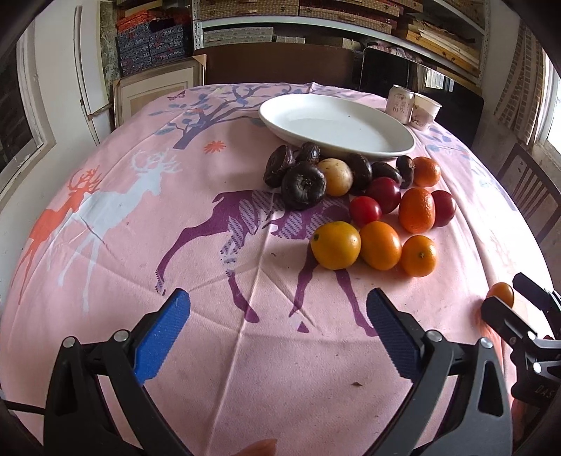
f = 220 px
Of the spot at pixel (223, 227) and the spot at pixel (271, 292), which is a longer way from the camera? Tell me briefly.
I'd go with the spot at pixel (223, 227).

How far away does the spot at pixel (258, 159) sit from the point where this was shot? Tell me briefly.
I'd say 260 mm.

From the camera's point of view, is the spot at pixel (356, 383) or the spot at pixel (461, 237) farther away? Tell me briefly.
the spot at pixel (461, 237)

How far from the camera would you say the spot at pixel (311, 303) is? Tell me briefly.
The camera is 147 mm from the spot at pixel (311, 303).

